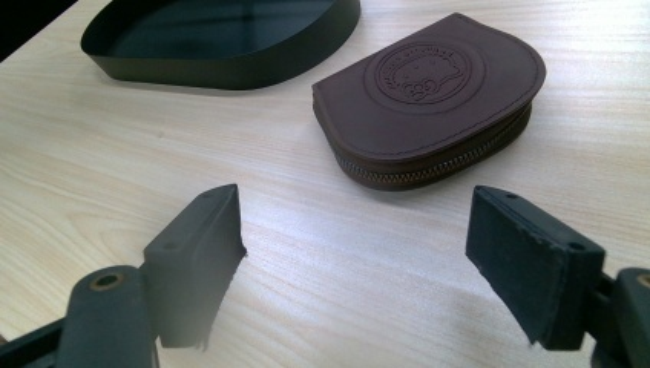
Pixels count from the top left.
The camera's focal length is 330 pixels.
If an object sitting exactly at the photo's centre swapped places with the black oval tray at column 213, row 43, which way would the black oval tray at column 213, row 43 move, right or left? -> Right.
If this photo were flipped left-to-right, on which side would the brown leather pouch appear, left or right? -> Left.
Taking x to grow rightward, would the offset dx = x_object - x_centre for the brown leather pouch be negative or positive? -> Positive.
